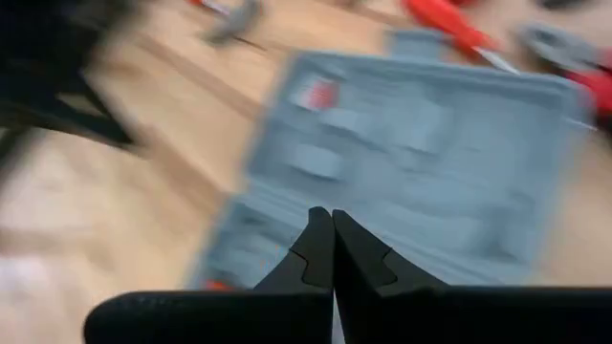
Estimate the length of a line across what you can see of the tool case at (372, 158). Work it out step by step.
True size ≈ 23.3 cm
Edge pixels: (248, 160), (572, 156)
Apparent size = sqrt((572 - 248)^2 + (160 - 156)^2) = 324 px
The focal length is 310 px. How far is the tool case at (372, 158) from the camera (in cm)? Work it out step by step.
Distance from the camera = focal length * true size / apparent size = 310 * 23.3 / 324 = 22.3 cm
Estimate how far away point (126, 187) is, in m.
0.343
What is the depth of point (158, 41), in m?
0.414
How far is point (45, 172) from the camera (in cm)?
42.1
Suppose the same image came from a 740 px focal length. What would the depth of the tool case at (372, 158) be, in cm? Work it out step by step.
Distance from the camera = focal length * true size / apparent size = 740 * 23.3 / 324 = 53.2 cm
